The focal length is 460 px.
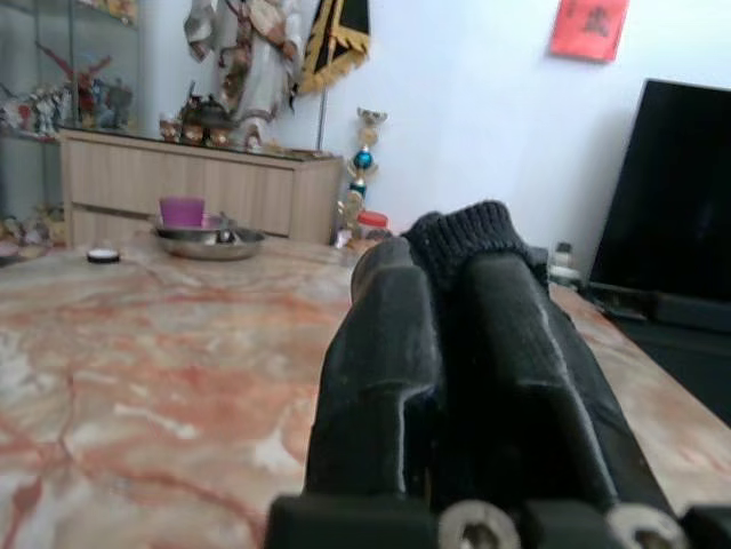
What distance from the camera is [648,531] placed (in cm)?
5.6

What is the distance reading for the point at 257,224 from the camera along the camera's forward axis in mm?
1099

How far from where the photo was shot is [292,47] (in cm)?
135.0

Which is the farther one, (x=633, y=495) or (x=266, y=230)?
(x=266, y=230)

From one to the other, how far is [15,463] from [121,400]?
0.278ft

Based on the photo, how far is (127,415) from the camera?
354 mm

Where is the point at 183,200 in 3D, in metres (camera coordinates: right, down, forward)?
(-0.330, -0.121, 0.828)

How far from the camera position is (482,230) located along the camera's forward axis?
3.18 inches

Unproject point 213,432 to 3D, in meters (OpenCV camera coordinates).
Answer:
(-0.116, 0.125, 0.348)

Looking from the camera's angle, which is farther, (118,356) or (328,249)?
(328,249)

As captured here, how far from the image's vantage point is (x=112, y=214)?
1145 mm

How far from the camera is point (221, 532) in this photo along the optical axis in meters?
0.26

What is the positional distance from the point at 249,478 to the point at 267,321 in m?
0.27

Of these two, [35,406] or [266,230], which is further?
[266,230]

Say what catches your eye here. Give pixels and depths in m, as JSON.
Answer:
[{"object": "knitted cloth", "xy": [463, 230], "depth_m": 0.081}]

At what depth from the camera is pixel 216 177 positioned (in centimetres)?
108.1

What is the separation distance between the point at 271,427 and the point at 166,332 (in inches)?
8.03

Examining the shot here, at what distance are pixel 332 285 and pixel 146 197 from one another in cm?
63.6
